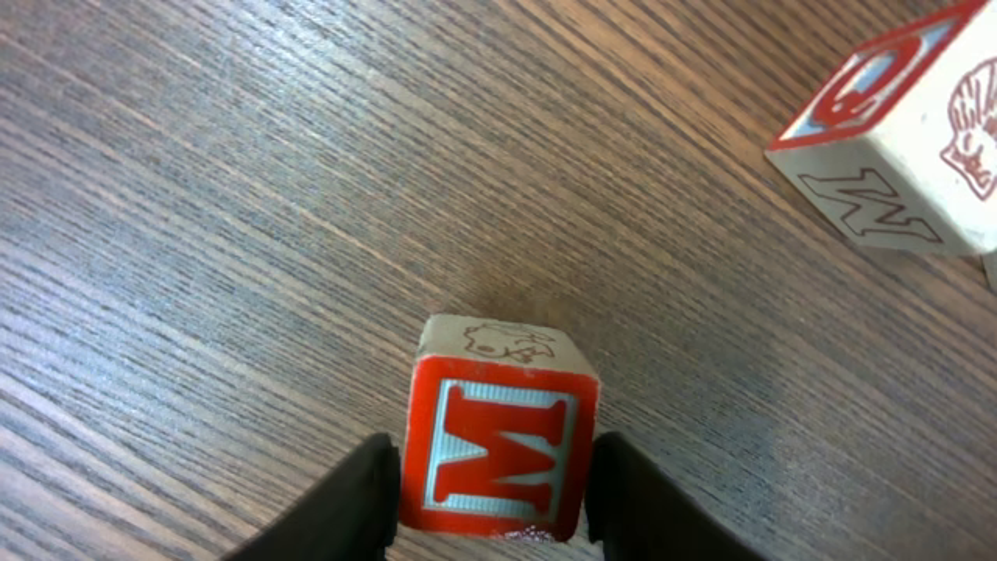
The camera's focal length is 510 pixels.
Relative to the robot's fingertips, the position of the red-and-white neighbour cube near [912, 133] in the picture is higher.
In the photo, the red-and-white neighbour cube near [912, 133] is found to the right of the gripper.
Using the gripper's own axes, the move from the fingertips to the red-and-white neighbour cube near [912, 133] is 6.6 cm right, 5.8 cm up and 1.1 cm forward.
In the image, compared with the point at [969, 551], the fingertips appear higher.
